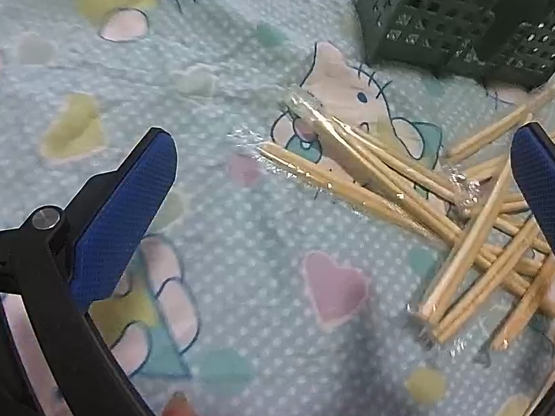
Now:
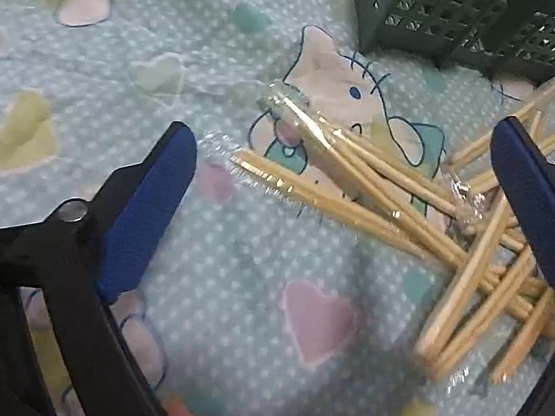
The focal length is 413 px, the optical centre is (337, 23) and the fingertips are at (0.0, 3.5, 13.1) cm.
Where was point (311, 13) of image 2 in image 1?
[322, 31]
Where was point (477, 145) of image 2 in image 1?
[472, 141]
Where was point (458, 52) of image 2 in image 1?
[454, 62]
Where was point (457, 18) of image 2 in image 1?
[451, 30]
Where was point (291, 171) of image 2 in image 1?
[308, 160]
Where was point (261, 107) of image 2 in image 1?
[282, 108]
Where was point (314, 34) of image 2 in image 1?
[325, 48]
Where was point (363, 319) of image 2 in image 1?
[373, 287]
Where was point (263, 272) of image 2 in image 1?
[285, 242]
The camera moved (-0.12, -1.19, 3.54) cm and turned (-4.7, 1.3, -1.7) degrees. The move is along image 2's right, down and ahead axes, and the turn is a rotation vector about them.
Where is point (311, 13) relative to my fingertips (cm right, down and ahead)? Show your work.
In image 1: (322, 31)
Lens distortion: small
Corrected for the turn = (322, 31) rotated by (4.7, -1.3, 1.7) degrees = (313, -4)
Shift in y = -4 - 13 = -17 px
Pixels from centre = -4 - 23 = -27 px
Depth = (focal length * move down - pixels from centre * move ahead) / shift = (413 * (-1.19) - (-27) * 3.54) / (-17) = (-491.47 - (-95.58)) / (-17) = -395.89 / (-17) = 23.3 cm
Right of the camera = (x - centre x) * depth / focal length = (311 - 337) * 23.3 / 413 = -1.5 cm
Down from the camera = (y - centre y) * depth / focal length = (13 - 23) * 23.3 / 413 = -0.6 cm
Offset = (right, down, depth) - fingertips = (-1.5, -0.6, 23.3) - (0.0, 3.5, 13.1) = (-1.5, -4.1, 10.2) cm
Between the fingers? no
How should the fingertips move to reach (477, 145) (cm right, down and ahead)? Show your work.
In image 1: (472, 141)
Lens distortion: significant, but it mostly cancels in the depth
Corrected for the turn = (472, 141) rotated by (4.7, -1.3, 1.7) degrees = (456, 108)
Shift in y = 108 - 145 = -37 px
Pixels from centre = 108 - 23 = 85 px
Depth = (focal length * move down - pixels from centre * move ahead) / shift = (413 * (-1.19) - 85 * 3.54) / (-37) = (-491.47 - 300.9) / (-37) = -792.37 / (-37) = 21.4 cm
Right of the camera: about 7.9 cm
Down from the camera: about 6.8 cm
Offset = (right, down, depth) - fingertips = (7.9, 6.8, 21.4) - (0.0, 3.5, 13.1) = (7.9, 3.3, 8.3) cm
Between the fingers? no
